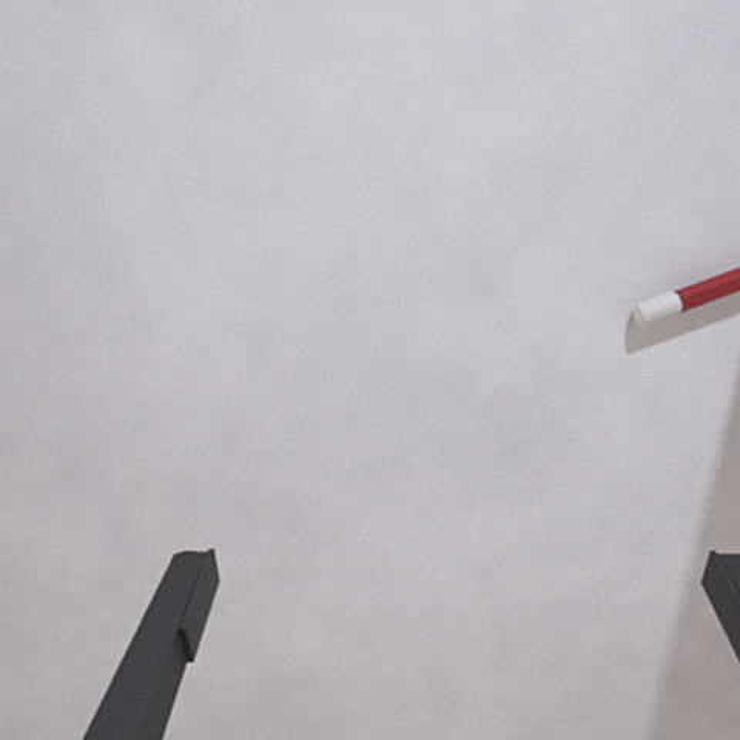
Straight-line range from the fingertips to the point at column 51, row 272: 5.7 in.
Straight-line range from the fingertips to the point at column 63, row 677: 7.1 in.
